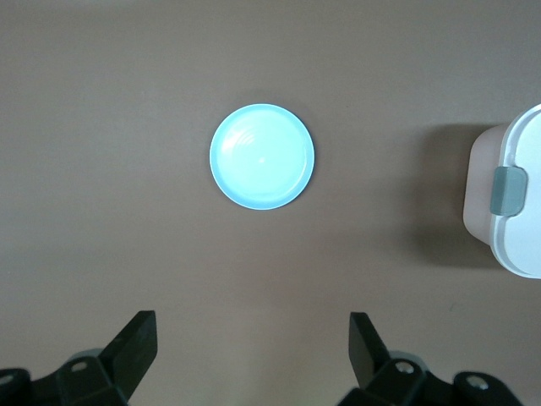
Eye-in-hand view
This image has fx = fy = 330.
Looking at the light blue plate, how wide is it?
=> 185 millimeters.
